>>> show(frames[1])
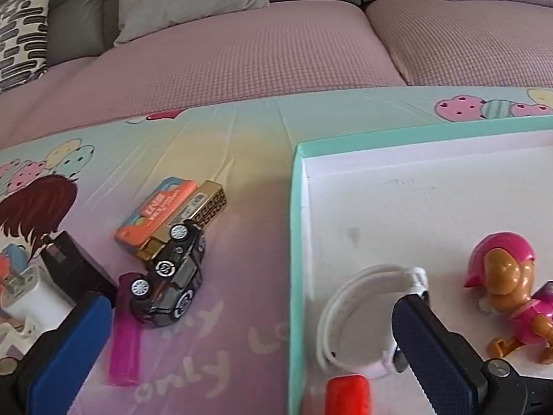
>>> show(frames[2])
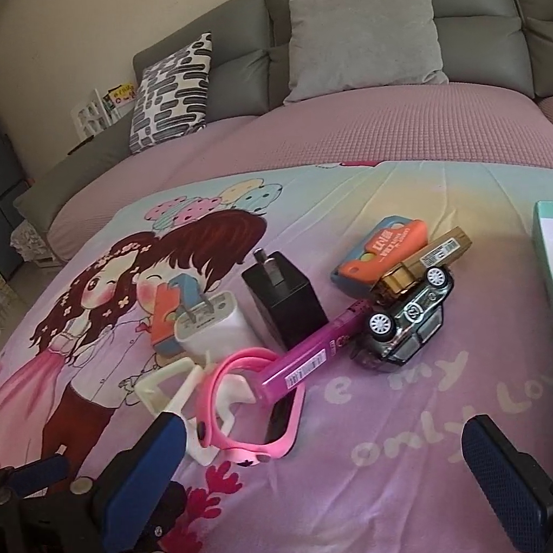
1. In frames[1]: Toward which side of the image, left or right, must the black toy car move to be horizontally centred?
right
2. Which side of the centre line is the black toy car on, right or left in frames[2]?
right
